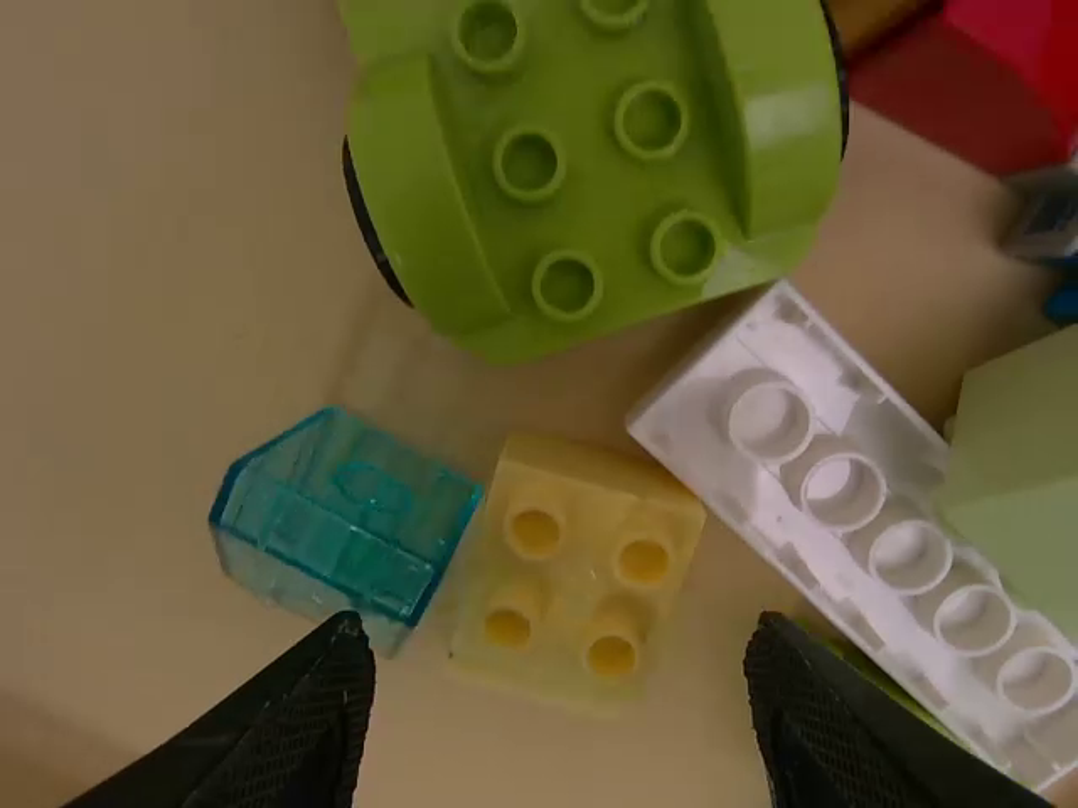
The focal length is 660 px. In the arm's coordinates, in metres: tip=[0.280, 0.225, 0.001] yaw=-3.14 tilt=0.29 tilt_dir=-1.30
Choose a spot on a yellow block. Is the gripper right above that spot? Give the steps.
Yellow block: at (566, 576)
Going straight down, the gripper lands at: (561, 617)
Error right in the image ≈ 0.001 m
Error up in the image ≈ 0.008 m
Image right, in the arm's axes = (cos(yaw), sin(yaw)) = (cos(-3.14), sin(-3.14)) = (-1.000, -0.002)
Image up, in the arm's axes = (-sin(yaw), cos(yaw)) = (0.002, -1.000)
Move = error right × image right + error up × image up = 0.001 × (-1.000, -0.002) + 0.008 × (0.002, -1.000) = (-0.001, -0.008) m
New position = tip + move = (0.280, 0.225) + (-0.001, -0.008) = (0.279, 0.217) m
Length of the move = √((-0.001)² + (-0.008)²) = 0.008 m
Lined up (within 0.02 m)? 0.008 < 0.02, so yes
